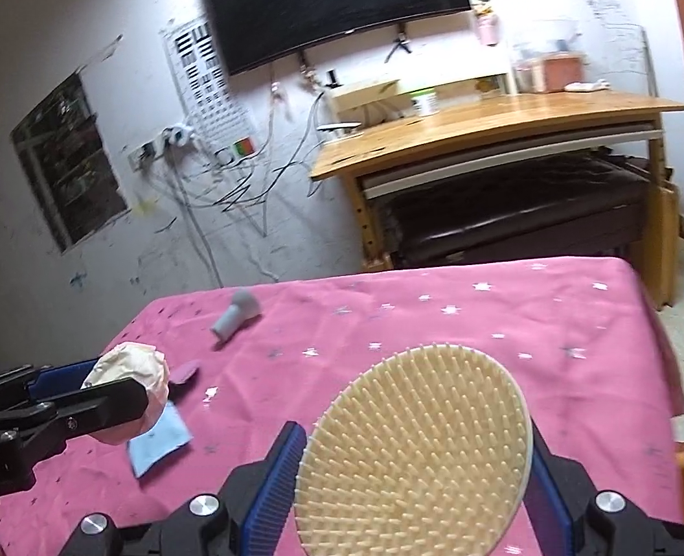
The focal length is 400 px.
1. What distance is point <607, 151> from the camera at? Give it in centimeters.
Its depth is about 128.5 cm.
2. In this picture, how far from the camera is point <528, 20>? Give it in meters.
Its depth is about 1.258 m.
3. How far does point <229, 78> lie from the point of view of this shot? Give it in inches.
Maybe 56.7 in.
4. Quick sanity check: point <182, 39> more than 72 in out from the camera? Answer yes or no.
no
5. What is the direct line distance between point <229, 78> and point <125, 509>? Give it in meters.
Roughly 1.597 m in a straight line.
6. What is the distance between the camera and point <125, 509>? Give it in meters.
Somewhere near 0.208 m.
